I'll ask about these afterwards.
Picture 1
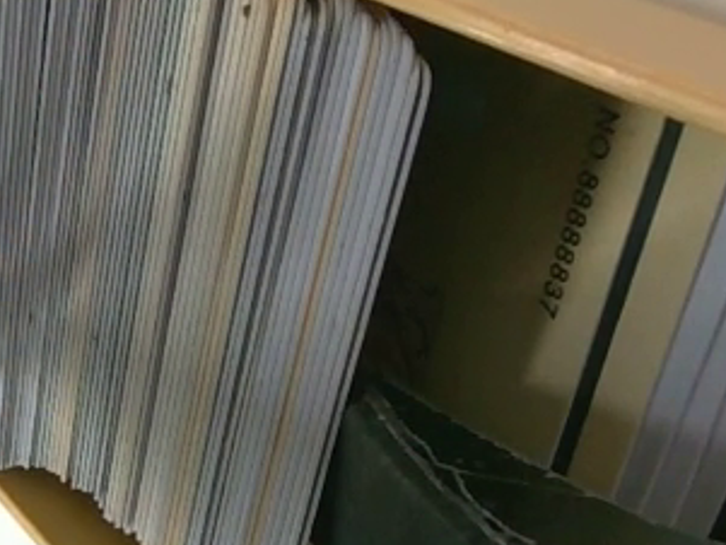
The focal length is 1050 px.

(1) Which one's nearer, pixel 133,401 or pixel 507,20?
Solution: Pixel 507,20.
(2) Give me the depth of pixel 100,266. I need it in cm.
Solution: Approx. 13.9 cm.
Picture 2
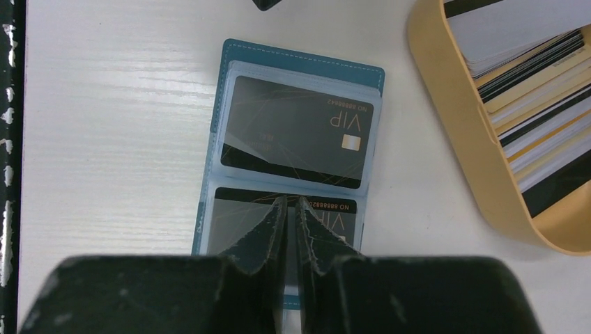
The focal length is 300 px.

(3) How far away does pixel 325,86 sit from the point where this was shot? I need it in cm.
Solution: Approx. 18.3 cm.
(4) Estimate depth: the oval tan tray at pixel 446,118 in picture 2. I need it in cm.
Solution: Approx. 19.3 cm.
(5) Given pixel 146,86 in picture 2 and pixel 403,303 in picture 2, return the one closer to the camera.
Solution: Pixel 403,303 in picture 2.
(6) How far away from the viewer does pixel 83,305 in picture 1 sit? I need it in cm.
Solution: Approx. 14.1 cm.
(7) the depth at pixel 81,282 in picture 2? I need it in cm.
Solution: Approx. 3.2 cm.
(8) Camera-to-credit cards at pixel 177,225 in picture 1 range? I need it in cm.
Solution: Approx. 13.0 cm.
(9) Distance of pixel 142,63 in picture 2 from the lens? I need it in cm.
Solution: Approx. 18.0 cm.
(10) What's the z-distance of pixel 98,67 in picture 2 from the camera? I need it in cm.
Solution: Approx. 17.7 cm.
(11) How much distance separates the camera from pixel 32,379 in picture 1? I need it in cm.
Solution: Approx. 14.9 cm.
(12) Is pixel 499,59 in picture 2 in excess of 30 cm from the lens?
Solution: No.
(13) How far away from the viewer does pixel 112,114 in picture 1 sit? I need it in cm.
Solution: Approx. 13.3 cm.
